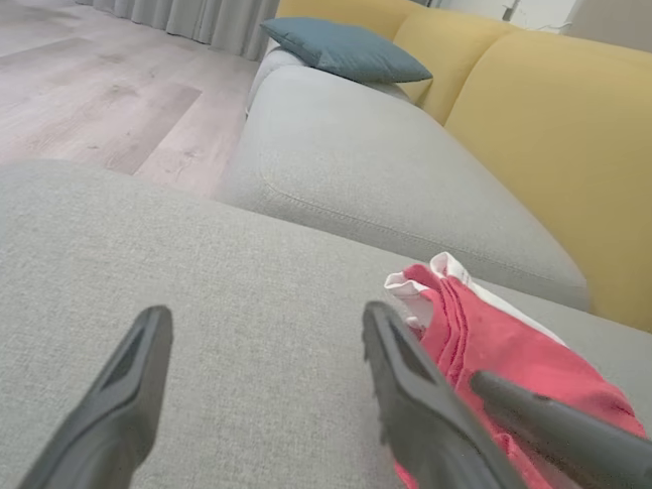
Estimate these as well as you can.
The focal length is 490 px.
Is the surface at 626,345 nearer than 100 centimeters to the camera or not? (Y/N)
Y
